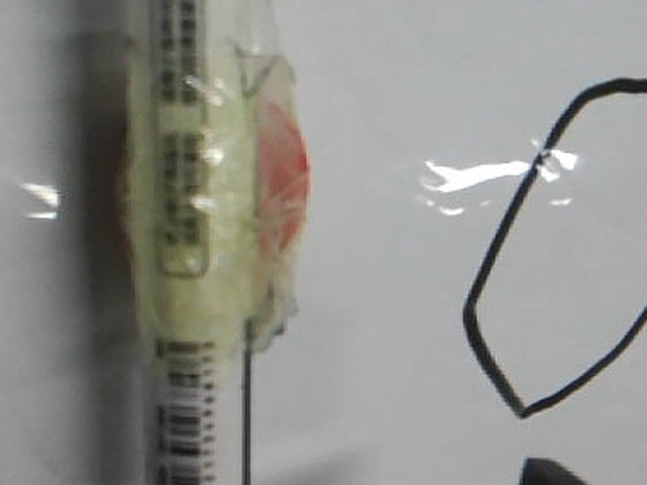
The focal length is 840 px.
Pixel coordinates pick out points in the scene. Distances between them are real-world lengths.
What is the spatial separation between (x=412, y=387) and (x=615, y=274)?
2.12 inches

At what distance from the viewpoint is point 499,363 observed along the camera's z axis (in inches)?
6.94

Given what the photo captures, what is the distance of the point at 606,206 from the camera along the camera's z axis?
18.0 cm

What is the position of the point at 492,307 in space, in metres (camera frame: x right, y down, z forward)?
(0.034, 0.013, 0.171)

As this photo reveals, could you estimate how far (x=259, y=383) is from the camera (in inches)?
5.78

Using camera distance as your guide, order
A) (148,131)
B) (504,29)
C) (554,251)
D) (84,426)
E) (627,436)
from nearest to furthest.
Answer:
(148,131), (84,426), (504,29), (554,251), (627,436)

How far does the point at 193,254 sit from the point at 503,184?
0.258 ft

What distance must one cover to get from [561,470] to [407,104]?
6.5 centimetres

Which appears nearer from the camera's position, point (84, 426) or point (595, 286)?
point (84, 426)

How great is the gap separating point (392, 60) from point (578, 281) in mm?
68

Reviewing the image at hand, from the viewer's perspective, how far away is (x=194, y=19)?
9.8 centimetres

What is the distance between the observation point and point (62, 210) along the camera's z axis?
120 millimetres

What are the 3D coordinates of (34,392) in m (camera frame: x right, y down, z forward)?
(-0.044, 0.023, 0.126)

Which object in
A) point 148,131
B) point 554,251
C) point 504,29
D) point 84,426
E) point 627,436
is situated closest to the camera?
point 148,131

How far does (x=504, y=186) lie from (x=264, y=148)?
67 mm

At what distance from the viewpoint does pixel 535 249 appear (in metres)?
0.17

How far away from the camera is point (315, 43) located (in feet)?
0.44

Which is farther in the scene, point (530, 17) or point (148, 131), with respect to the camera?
point (530, 17)

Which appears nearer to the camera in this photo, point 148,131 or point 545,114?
point 148,131

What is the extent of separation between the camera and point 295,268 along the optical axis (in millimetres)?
142

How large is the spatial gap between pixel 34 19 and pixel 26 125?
0.56 inches

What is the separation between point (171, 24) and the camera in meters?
0.10

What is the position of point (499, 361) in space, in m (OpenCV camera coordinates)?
(0.036, 0.025, 0.176)
